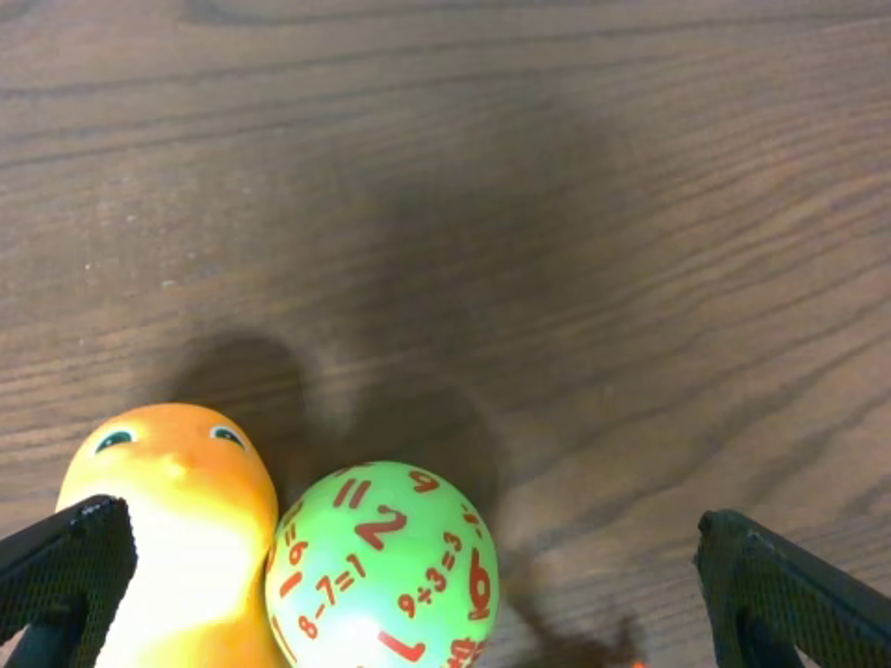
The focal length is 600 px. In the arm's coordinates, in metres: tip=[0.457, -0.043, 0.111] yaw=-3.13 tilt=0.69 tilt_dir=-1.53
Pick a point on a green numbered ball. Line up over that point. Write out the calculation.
Green numbered ball: pixel (381, 585)
Going straight down, the gripper lands at: (416, 530)
Offset right in the image ≈ -0.008 m
Offset up in the image ≈ -0.012 m
Image right, in the arm's axes = (cos(yaw), sin(yaw)) = (cos(-3.13), sin(-3.13)) = (-1.000, -0.012)
Image up, in the arm's axes = (-sin(yaw), cos(yaw)) = (0.012, -1.000)
Move = offset right × image right + offset up × image up = -0.008 × (-1.000, -0.012) + (-0.012) × (0.012, -1.000) = (0.008, 0.012) m
Target = tip + move = (0.457, -0.043) + (0.008, 0.012) = (0.465, -0.031) m
Length of the move = √(0.008² + 0.012²) = 0.014 m
Lined up to begin with (within 0.02 m)? 0.014 < 0.02, so yes
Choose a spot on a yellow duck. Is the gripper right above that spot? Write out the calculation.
Yellow duck: pixel (169, 457)
Going straight down, the gripper lands at: (416, 530)
Offset right in the image ≈ -0.064 m
Offset up in the image ≈ 0.018 m
Image right, in the arm's axes = (cos(yaw), sin(yaw)) = (cos(-3.13), sin(-3.13)) = (-1.000, -0.012)
Image up, in the arm's axes = (-sin(yaw), cos(yaw)) = (0.012, -1.000)
Move = offset right × image right + offset up × image up = -0.064 × (-1.000, -0.012) + 0.018 × (0.012, -1.000) = (0.064, -0.017) m
Target = tip + move = (0.457, -0.043) + (0.064, -0.017) = (0.521, -0.060) m
Length of the move = √(0.064² + (-0.017)²) = 0.066 m
Lined up (within 0.02 m)? 0.066 ≥ 0.02, so no
